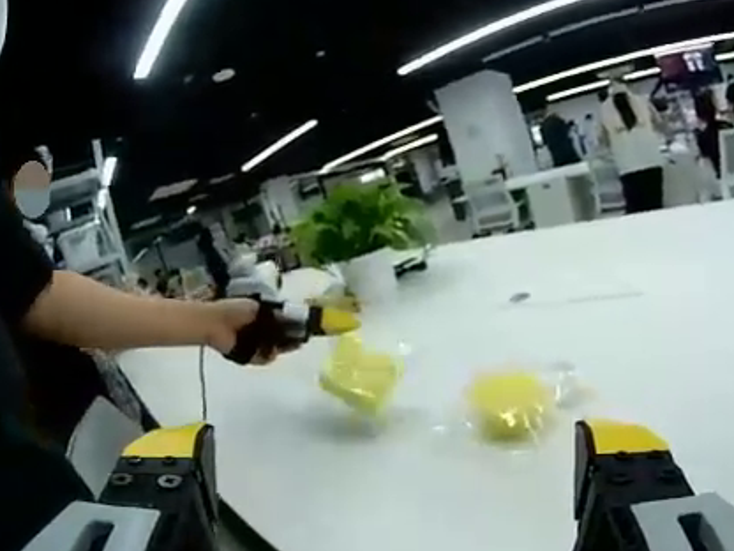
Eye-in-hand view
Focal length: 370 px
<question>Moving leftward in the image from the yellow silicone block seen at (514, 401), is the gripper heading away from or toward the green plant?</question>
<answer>Toward.</answer>
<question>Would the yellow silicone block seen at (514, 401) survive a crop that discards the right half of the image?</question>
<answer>No.</answer>
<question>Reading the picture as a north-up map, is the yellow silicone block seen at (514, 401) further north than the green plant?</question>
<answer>No.</answer>
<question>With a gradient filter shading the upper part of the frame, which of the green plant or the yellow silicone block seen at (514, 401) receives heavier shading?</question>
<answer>The green plant.</answer>
